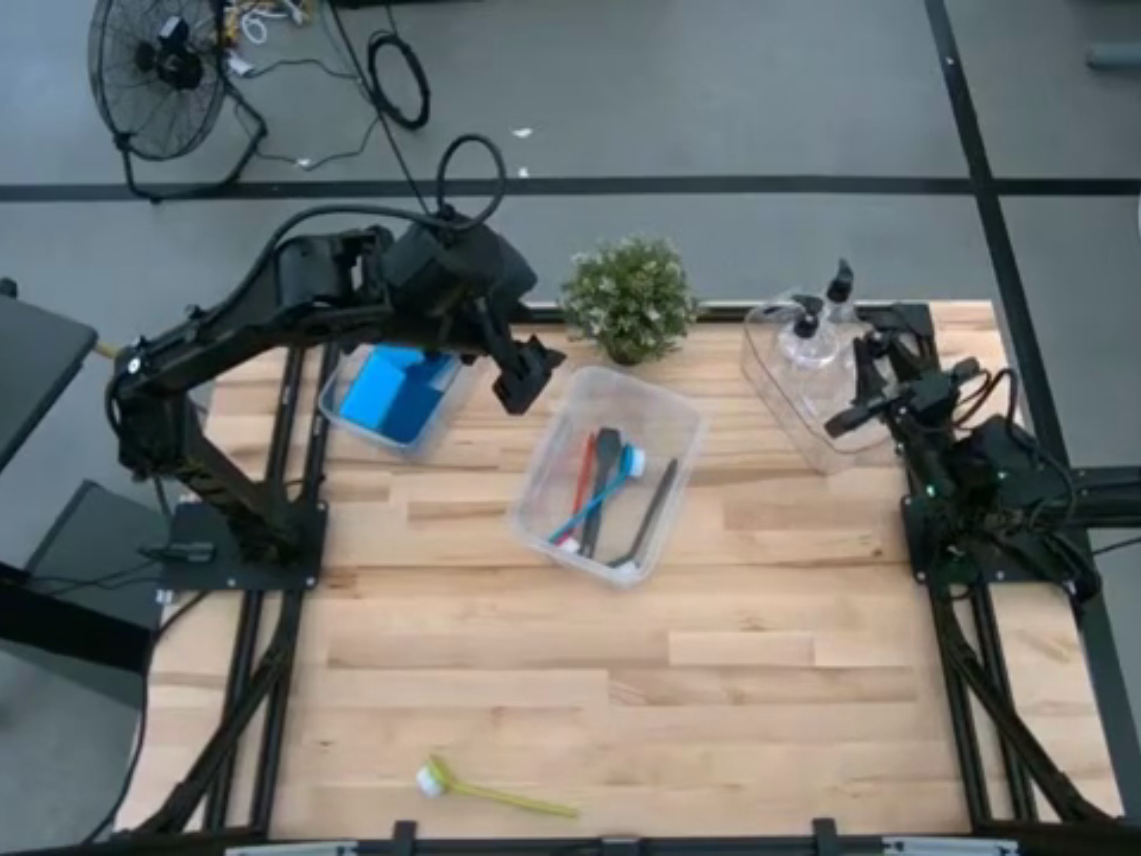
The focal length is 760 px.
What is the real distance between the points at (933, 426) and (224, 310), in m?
0.714
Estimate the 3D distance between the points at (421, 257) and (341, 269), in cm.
6.6
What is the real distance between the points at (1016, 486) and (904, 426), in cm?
16.1
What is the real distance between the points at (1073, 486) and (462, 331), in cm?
67.3
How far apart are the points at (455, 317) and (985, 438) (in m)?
0.543
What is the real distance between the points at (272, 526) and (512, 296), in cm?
46.1
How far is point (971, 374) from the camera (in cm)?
85.7
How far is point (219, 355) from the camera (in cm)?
59.3
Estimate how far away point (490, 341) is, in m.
0.677
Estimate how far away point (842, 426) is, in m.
0.848
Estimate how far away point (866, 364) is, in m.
0.878
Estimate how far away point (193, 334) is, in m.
0.592
